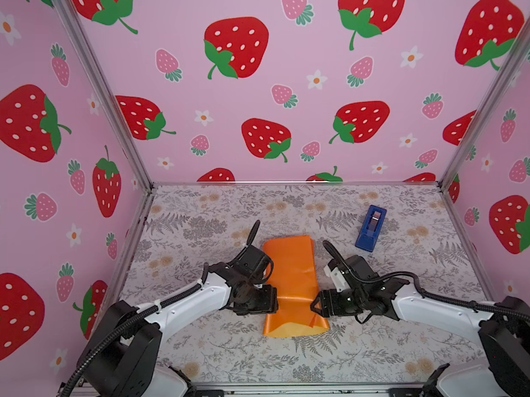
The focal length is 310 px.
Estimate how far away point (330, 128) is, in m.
1.094
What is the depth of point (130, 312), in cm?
46.2
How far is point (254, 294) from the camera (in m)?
0.745
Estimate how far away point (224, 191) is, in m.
1.218
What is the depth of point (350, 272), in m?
0.695
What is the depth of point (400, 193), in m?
1.218
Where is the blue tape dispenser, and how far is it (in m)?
(367, 238), 0.997 m
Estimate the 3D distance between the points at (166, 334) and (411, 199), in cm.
101.7
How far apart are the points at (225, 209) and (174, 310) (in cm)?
68.4
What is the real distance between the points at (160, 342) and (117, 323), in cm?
6.8
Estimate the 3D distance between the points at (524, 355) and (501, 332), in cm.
4.1
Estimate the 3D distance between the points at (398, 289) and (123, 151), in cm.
100.1
